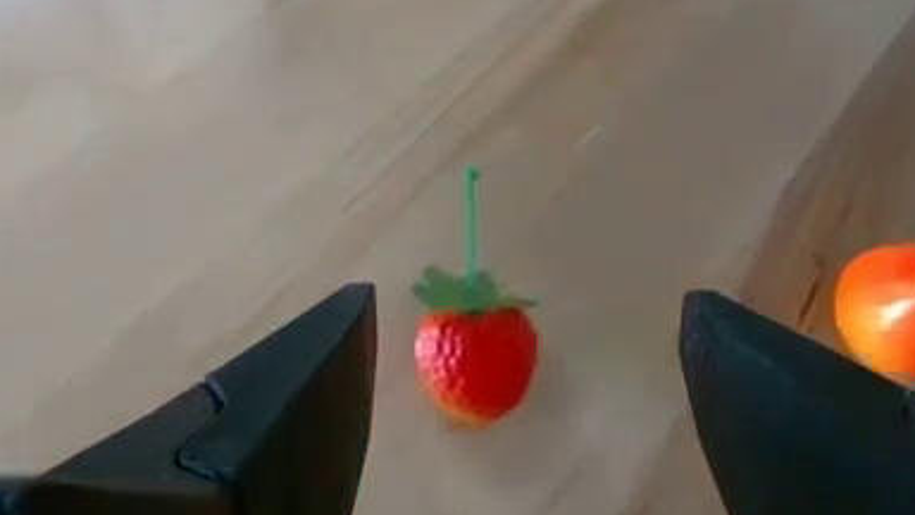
Quick one, camera's view: which side of the orange-red fruit @ 911,308 is farther from the gripper, right or left?
Answer: right
To push the orange-red fruit @ 911,308 away from the strawberry @ 472,354, should I put my hand on the right or left side of the orange-red fruit @ 911,308, as seen from the camera?
Answer: left
